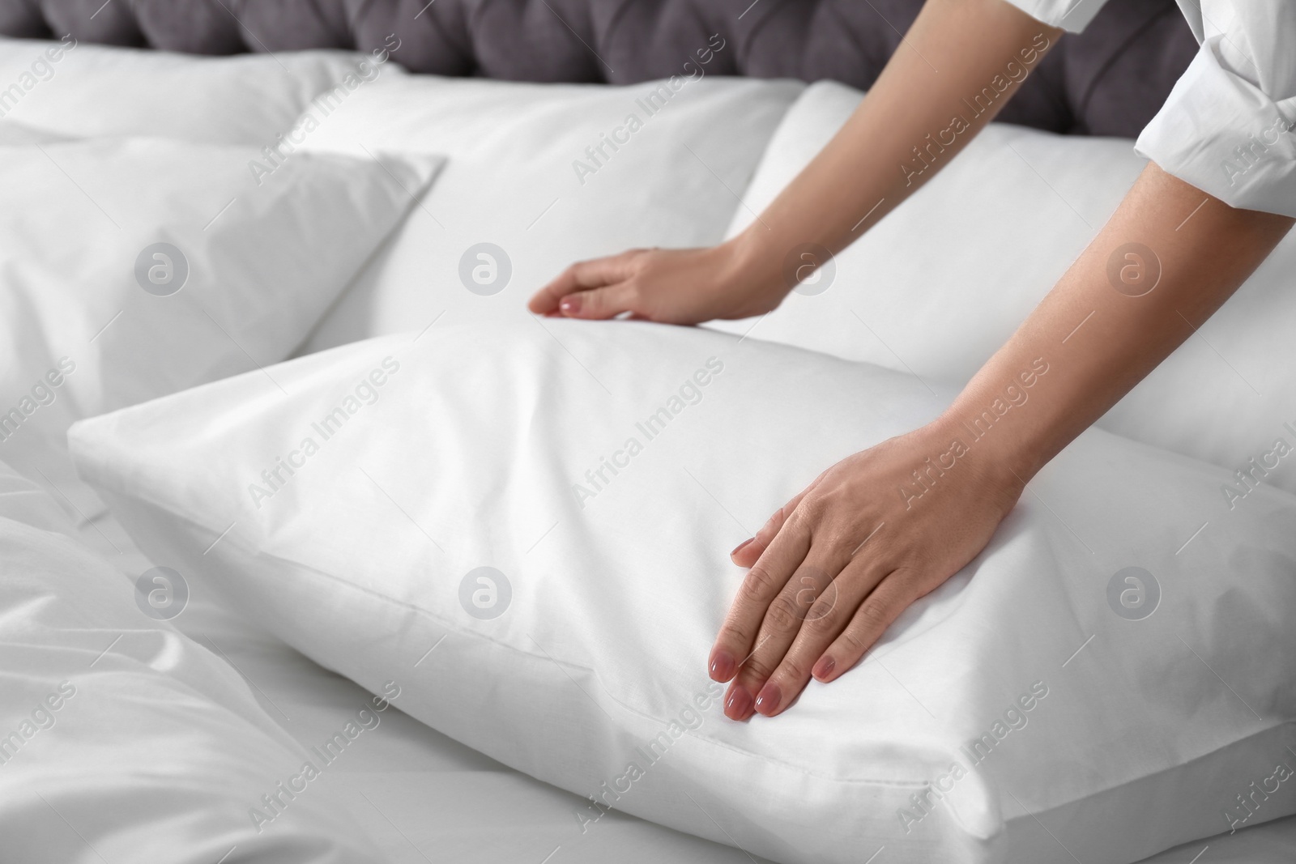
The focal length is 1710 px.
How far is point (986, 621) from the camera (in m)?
0.886
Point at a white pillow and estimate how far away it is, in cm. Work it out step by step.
Pixel: (542, 185)
Edges: (313, 337), (799, 92)
Size in the image = √((799 - 313)² + (337 - 92)²) = 544 px
Actual size ≈ 50.0 cm
Depth = focal length × actual size / size in the image = 1710 × 50.0 / 544 = 157.2 cm
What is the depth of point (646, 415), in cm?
105.3
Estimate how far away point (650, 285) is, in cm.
133.1
